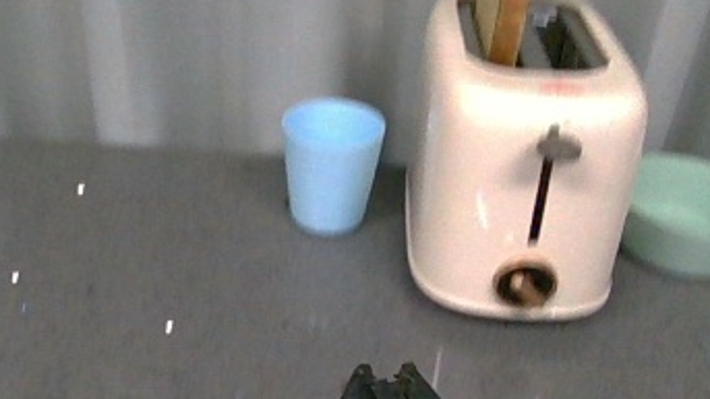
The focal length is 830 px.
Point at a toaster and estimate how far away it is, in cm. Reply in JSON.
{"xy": [528, 147], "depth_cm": 47.7}
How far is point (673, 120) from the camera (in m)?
0.730
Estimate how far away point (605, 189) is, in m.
0.490
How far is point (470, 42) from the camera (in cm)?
55.0
